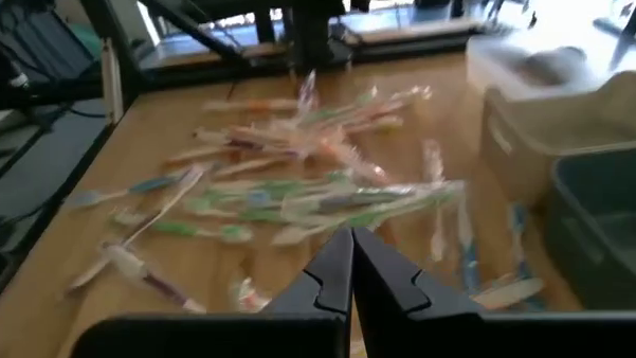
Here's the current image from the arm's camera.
Is the gap between the camera and point x=302, y=185 smaller than 50 centimetres? True or false?
true
Say how far point x=128, y=268 is from point x=71, y=150. Tell me briefly.
It's about 33.7 centimetres.
Let me know the depth of point x=71, y=150. Tell me briefly.
Roughly 55.5 centimetres from the viewpoint.
Given point x=398, y=303 and point x=128, y=268, return the one farther from the camera. Tell me briefly.
Point x=128, y=268 is the more distant one.
Find the distance between point x=407, y=261 and the camera. Tell me briefly.
About 7.9 centimetres from the camera.
Estimate the camera's range to point x=368, y=132. Tell me briefly.
Maybe 49.1 centimetres.
how far is point x=407, y=261 from point x=302, y=185 in real life
Tell me briefly.
The distance is about 33.3 centimetres.
